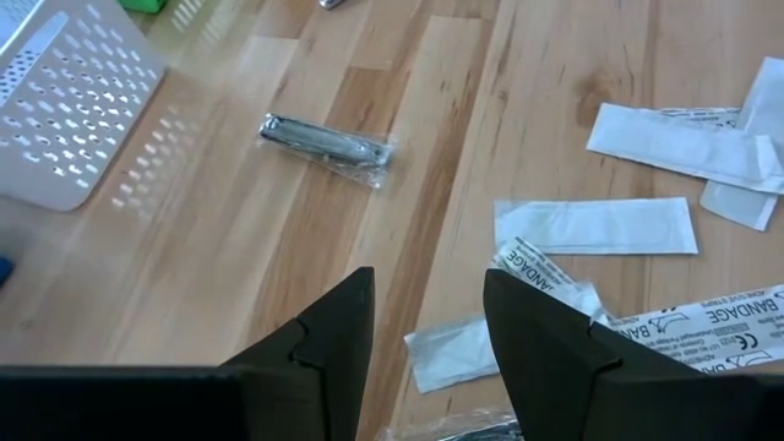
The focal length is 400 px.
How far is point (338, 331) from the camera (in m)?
0.07
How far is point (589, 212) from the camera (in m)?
0.20
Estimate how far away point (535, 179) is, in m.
0.21
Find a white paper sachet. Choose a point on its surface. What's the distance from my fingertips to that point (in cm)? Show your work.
Where the fingertips would meet: pixel (431, 293), depth: about 11.0 cm
White paper sachet: pixel (625, 226), depth: about 19.2 cm
Ahead = object depth - fingertip depth = 19.2 - 11.0 = 8.2 cm
Right of the fingertips: about 10.2 cm
Down from the fingertips: about -1.8 cm
Straight-line distance = sqrt(ahead^2 + right^2 + down^2) = sqrt(8.2^2 + 10.2^2 + (-1.8)^2) = 13.2 cm
